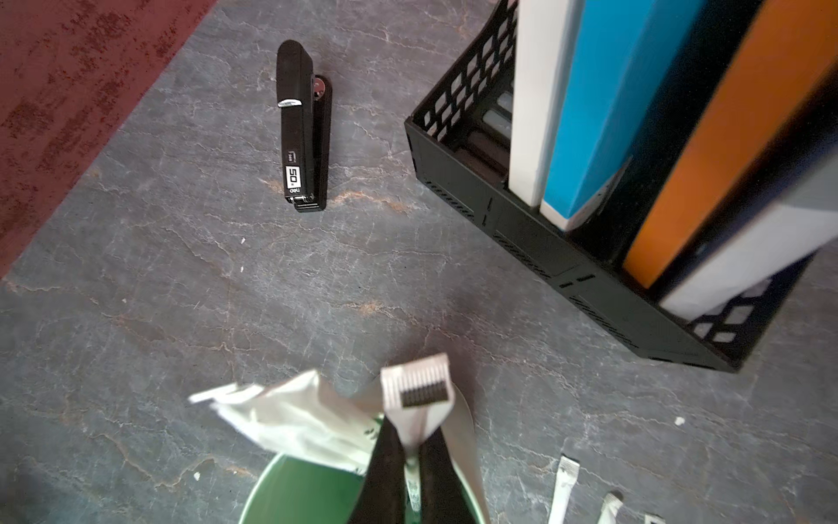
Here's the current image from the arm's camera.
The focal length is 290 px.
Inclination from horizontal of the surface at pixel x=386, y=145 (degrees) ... 0
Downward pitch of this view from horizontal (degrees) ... 77
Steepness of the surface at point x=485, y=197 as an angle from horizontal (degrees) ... 90
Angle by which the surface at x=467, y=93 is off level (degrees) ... 86
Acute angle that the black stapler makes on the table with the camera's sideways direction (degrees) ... 88
